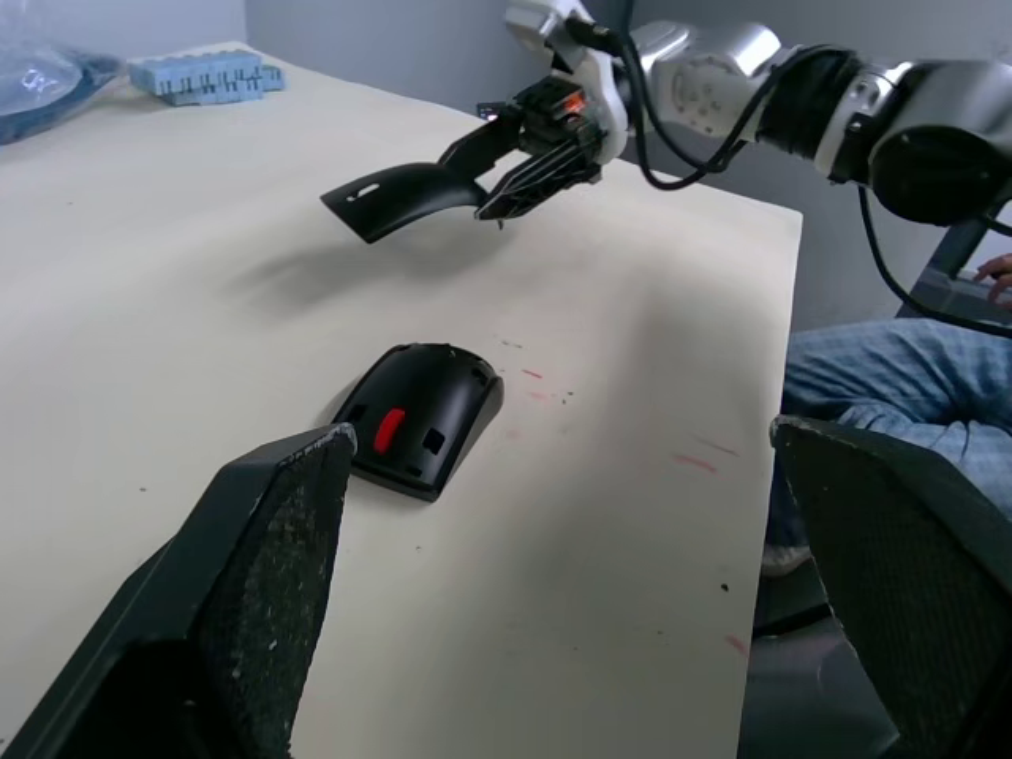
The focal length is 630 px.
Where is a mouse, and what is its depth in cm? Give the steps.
Pixel: (427, 399)
Opposite edges: (362, 376), (466, 450)
Apparent size = √((466 − 362)² + (450 − 376)²) = 128 px
True size ≈ 5.7 cm
Depth = focal length × true size ÷ apparent size = 630 × 5.7 ÷ 128 = 28.1 cm
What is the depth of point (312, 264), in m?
0.398
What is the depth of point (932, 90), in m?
0.309
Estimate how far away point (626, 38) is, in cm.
36.1
